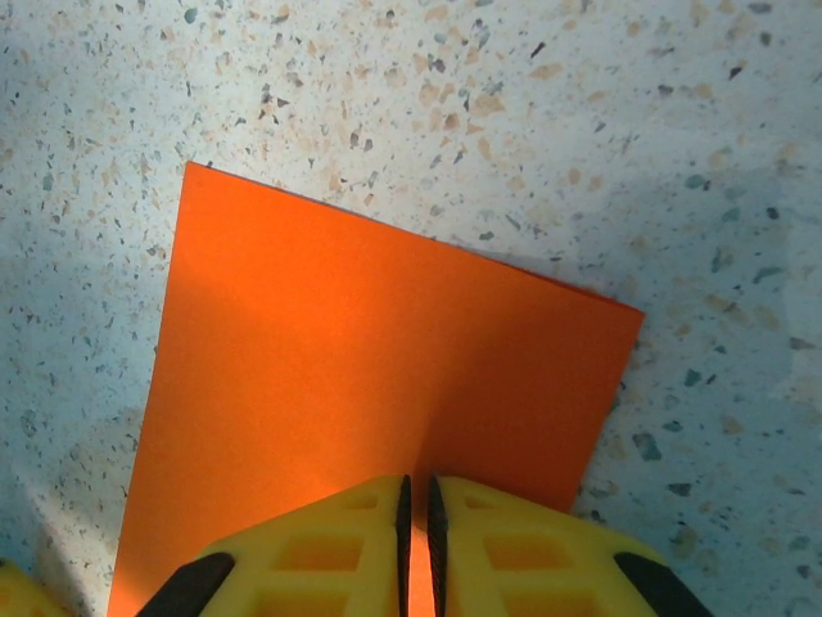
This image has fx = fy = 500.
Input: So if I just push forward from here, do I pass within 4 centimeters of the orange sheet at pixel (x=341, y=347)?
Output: yes
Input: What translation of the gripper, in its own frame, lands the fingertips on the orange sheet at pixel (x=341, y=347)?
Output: left: 1.5 centimeters, up: 2.3 centimeters, forward: 1.7 centimeters
